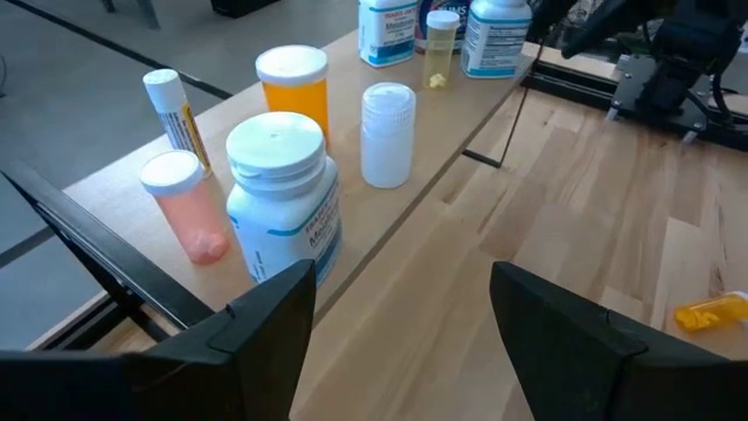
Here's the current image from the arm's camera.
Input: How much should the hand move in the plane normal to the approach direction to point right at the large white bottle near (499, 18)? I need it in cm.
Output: right by 9.5 cm, up by 10.3 cm
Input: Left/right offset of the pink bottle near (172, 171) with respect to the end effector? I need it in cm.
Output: left by 10.3 cm
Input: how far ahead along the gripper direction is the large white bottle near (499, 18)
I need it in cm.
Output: 26.7 cm
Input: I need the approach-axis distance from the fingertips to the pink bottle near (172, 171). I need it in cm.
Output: 7.1 cm
